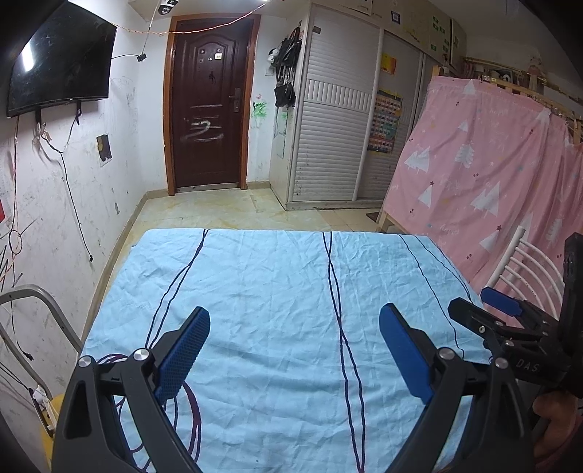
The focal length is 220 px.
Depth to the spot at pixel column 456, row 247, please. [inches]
45.4
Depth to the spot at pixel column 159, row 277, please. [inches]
10.3
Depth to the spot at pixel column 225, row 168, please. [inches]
89.8
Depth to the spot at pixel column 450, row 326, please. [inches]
9.6
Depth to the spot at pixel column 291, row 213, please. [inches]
81.5
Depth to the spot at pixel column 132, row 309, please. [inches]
8.4
